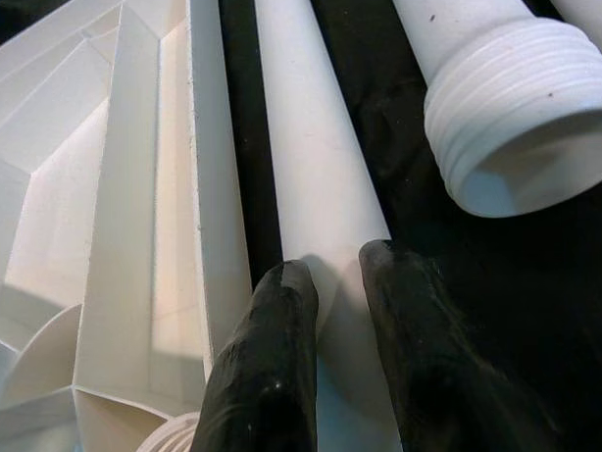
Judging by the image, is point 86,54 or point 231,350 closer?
point 231,350

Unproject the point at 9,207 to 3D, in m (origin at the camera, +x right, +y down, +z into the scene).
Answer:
(-0.197, -0.013, 0.269)

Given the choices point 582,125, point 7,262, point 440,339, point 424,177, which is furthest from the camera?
point 7,262

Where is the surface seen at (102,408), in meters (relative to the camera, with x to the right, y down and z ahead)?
(-0.059, 0.054, 0.119)

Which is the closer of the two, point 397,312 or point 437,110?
point 397,312

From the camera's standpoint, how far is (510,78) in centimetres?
9.0

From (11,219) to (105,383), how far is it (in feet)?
0.660

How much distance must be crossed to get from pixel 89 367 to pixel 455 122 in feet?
0.418

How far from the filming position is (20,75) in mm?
256

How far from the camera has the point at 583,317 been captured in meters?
0.094

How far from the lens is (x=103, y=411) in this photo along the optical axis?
11.9 cm

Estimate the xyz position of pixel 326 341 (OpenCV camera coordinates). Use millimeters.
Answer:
(6, 28, 98)

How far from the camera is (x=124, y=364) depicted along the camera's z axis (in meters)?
0.137

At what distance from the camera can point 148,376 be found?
0.144m

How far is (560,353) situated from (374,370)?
0.044 metres

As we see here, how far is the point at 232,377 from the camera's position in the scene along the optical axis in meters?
0.061

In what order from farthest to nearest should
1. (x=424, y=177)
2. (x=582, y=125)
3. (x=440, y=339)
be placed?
(x=424, y=177) > (x=582, y=125) > (x=440, y=339)

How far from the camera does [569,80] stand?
0.082 metres

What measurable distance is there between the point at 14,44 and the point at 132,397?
0.797ft

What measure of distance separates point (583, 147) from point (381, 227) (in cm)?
5.2

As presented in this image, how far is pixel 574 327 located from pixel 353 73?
124 millimetres

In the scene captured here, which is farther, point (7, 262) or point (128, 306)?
point (7, 262)

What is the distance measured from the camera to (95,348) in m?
0.131
